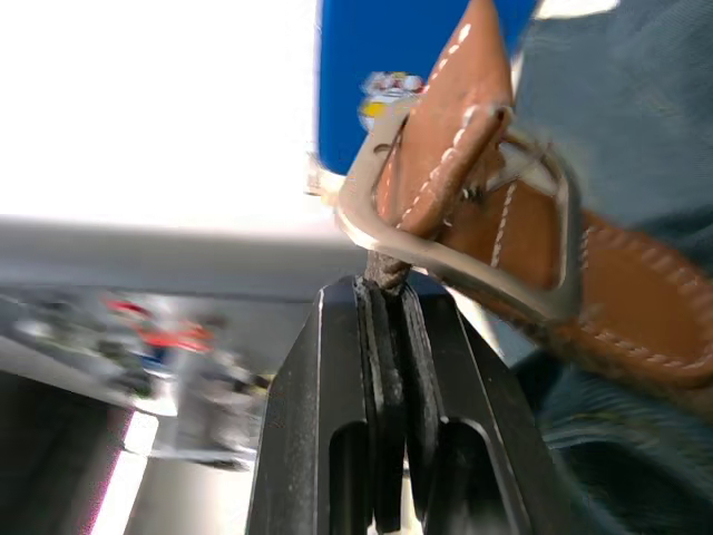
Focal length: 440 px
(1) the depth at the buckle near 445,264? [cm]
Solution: 6.5 cm
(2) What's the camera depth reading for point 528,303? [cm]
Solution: 6.8 cm
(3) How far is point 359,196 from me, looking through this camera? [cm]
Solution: 7.4 cm
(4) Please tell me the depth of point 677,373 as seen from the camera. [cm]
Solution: 8.3 cm
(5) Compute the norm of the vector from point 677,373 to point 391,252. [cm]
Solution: 6.4 cm
